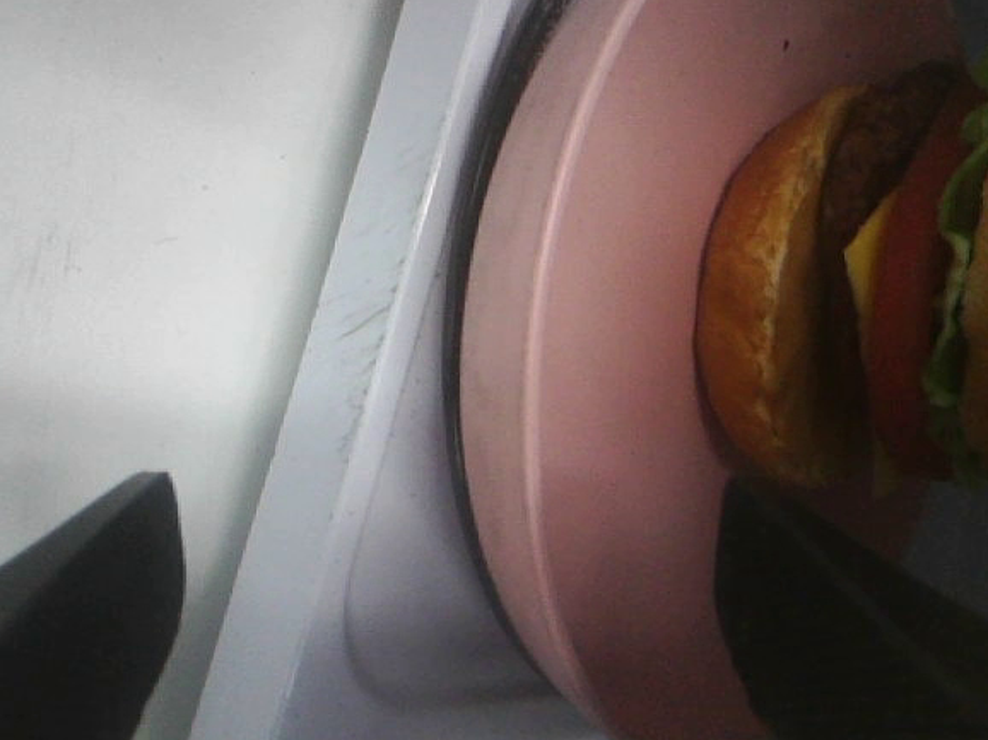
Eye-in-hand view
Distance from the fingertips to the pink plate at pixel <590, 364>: 4 in.
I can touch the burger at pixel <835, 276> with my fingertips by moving 4 in to the right, 0 in up and 3 in forward.
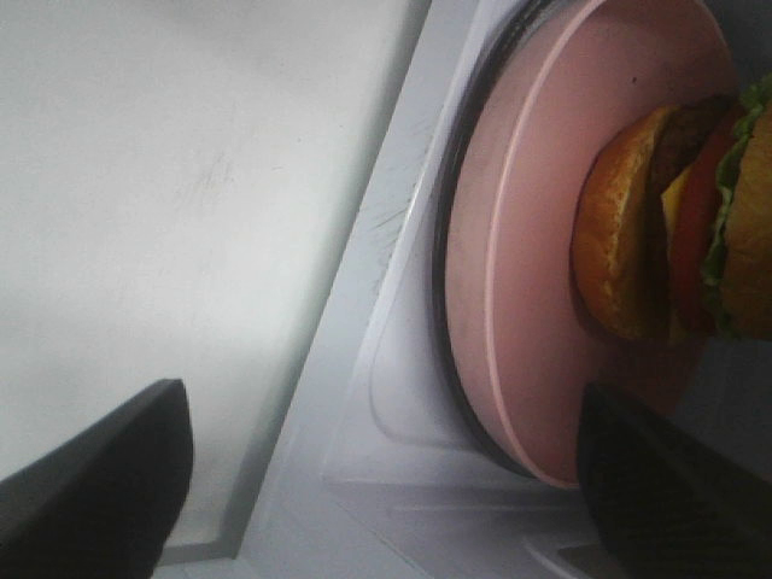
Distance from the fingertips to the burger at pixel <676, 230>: 7 in.
